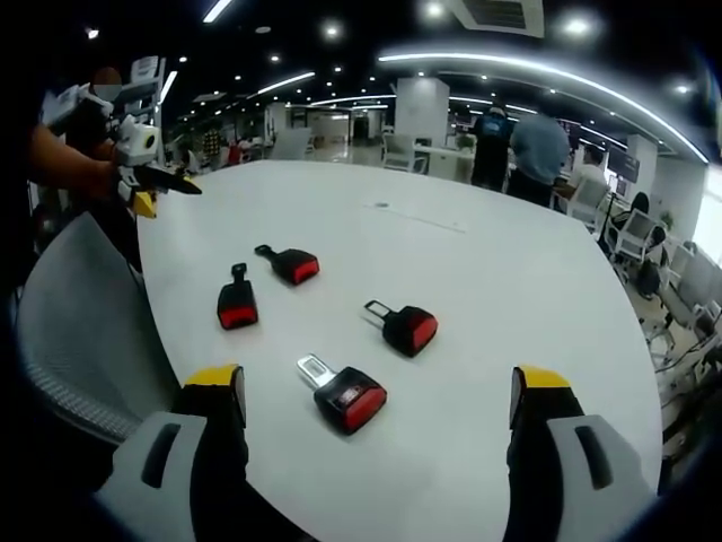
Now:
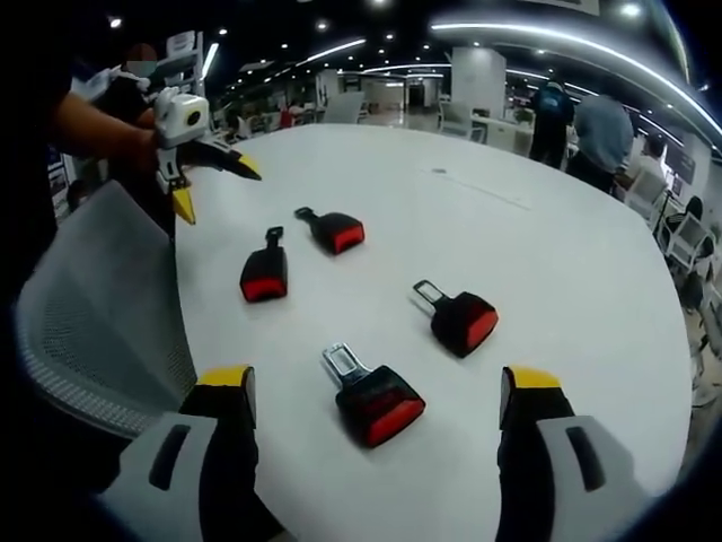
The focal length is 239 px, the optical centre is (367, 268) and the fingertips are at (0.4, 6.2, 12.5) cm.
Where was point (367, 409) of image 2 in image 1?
[341, 400]
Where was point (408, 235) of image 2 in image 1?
[357, 264]
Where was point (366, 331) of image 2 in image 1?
[329, 344]
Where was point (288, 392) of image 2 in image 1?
[271, 398]
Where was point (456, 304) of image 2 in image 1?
[401, 316]
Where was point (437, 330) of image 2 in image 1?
[388, 338]
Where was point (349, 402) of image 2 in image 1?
[325, 397]
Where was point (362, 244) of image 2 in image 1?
[318, 275]
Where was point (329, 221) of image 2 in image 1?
[287, 257]
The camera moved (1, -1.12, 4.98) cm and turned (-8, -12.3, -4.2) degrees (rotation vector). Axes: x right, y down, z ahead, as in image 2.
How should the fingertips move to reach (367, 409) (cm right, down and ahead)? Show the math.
In image 1: (341, 400)
Lens distortion: large, but it mostly cancels out here
Corrected for the turn = (341, 400) rotated by (8, 12.3, 4.2) degrees = (385, 359)
Shift in y = 359 − 409 = -50 px
Pixels from centre = 359 − 268 = 91 px
Depth = (focal length × move down − pixels from centre × move ahead) ÷ shift = (239 × (-1.12) − 91 × 4.98) ÷ (-50) = (-267.68 − 453.18) ÷ (-50) = -720.86 ÷ (-50) = 14.4 cm
Right of the camera ≈ 0.0 cm
Down from the camera ≈ 9.7 cm
Offset = (right, down, depth) − fingertips = (0.0, 9.7, 14.4) − (0.4, 6.2, 12.5) = (-0.4, 3.5, 1.9) cm
Between the fingers? no
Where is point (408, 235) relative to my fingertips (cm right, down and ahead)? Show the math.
In image 1: (357, 264)
Lens distortion: small
Corrected for the turn = (357, 264) rotated by (8, 12.3, 4.2) degrees = (411, 231)
Shift in y = 231 − 235 = -4 px, too small to triangulate
Estimated depth ≈ 33.9 cm
Right of the camera = (x − centre x) × depth ÷ focal length = (408 − 367) × 33.9 ÷ 239 = 5.8 cm
Down from the camera = (y − centre y) × depth ÷ focal length = (235 − 268) × 33.9 ÷ 239 = -4.7 cm
Offset = (right, down, depth) − fingertips = (5.8, -4.7, 33.9) − (0.4, 6.2, 12.5) = (5.4, -10.9, 21.4) cm
Between the fingers? no
